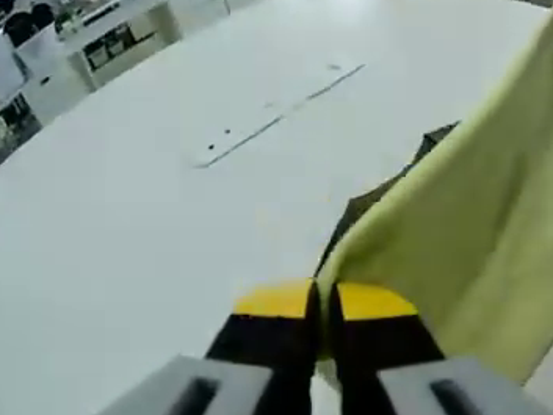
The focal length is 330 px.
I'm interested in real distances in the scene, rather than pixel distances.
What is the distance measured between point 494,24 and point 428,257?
22.28 inches

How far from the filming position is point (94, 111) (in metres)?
0.69

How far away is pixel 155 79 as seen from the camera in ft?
2.25

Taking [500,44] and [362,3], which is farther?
[362,3]

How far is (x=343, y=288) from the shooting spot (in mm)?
115

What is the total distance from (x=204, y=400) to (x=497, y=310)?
196 mm

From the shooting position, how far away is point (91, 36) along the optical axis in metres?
1.78

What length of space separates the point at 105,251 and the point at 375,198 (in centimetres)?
31.9

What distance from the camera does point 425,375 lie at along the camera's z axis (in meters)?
0.06

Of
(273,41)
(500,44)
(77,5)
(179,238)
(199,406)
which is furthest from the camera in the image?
(77,5)

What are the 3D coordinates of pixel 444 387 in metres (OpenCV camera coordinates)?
(0.034, 0.042, 0.058)

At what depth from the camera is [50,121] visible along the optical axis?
1782 millimetres

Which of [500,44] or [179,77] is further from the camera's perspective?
[179,77]

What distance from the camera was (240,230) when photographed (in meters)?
0.33

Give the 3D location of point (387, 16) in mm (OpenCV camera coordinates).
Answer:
(224, -387, 566)

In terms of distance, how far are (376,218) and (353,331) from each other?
0.06 metres

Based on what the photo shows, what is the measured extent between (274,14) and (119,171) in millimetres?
574

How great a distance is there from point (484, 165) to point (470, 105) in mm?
243

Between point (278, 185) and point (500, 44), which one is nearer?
point (278, 185)

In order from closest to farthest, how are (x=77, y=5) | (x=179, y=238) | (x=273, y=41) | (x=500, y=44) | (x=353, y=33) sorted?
(x=179, y=238) → (x=500, y=44) → (x=353, y=33) → (x=273, y=41) → (x=77, y=5)

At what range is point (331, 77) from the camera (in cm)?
46.7

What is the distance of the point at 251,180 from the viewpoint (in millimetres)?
376

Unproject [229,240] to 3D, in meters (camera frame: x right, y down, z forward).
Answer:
(-0.047, 0.034, 0.330)
